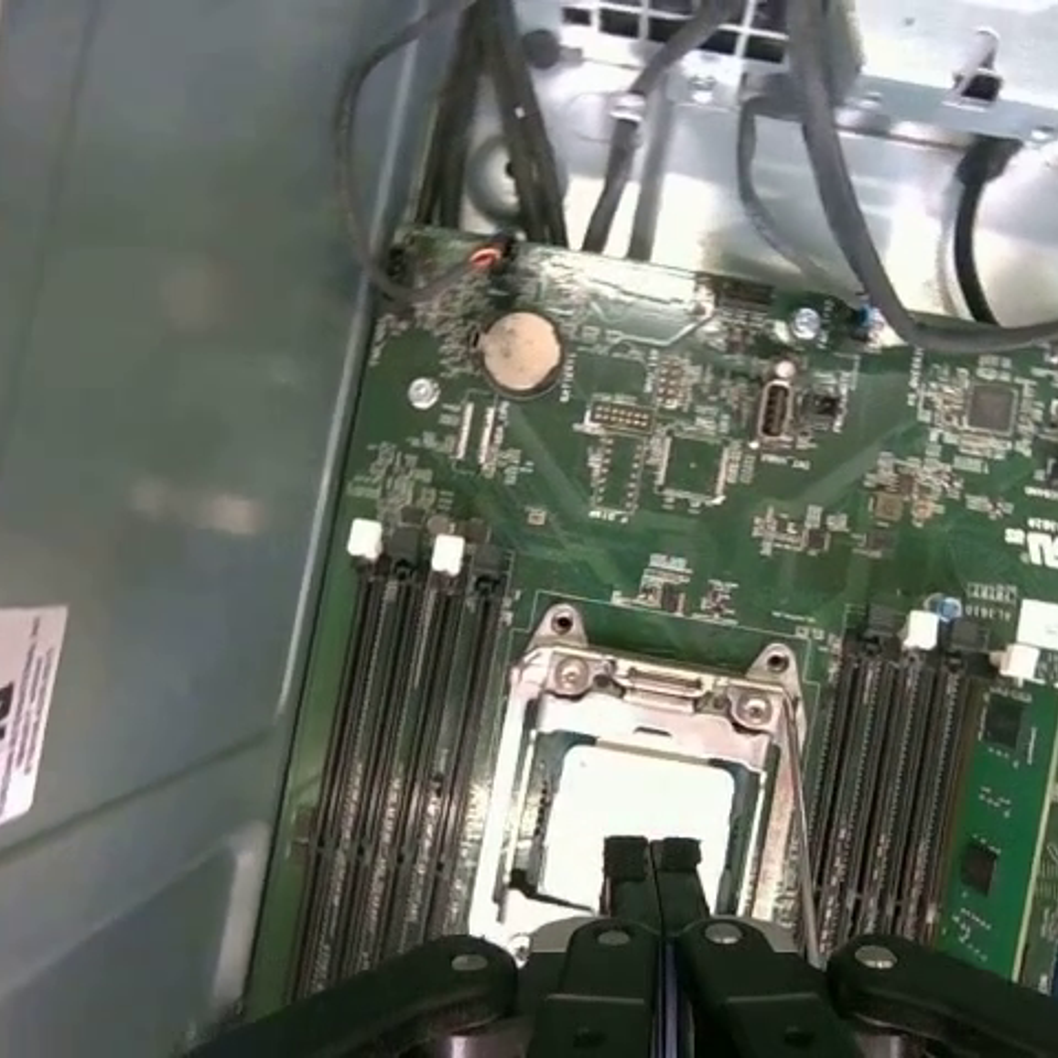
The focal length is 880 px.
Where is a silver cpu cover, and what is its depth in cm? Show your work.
Pixel: (620, 743)
Edge pixels: (496, 769), (791, 821)
Span in the image = sqrt((791 - 496)^2 + (821 - 769)^2) = 300 px
True span: about 7.6 cm
Depth = focal length * true span / span in the image = 880 * 7.6 / 300 = 22.3 cm
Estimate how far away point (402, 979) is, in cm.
10.0
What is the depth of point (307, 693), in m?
0.22
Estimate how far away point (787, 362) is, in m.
0.21
